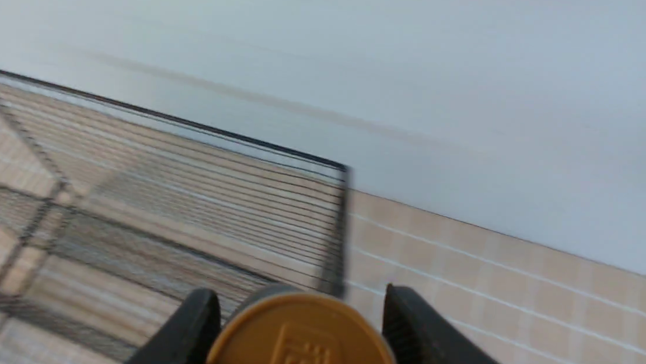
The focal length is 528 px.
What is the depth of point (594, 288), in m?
0.556
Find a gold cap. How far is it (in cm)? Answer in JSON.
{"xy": [301, 348], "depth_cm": 8.6}
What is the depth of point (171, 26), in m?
0.498
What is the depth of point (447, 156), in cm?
51.4
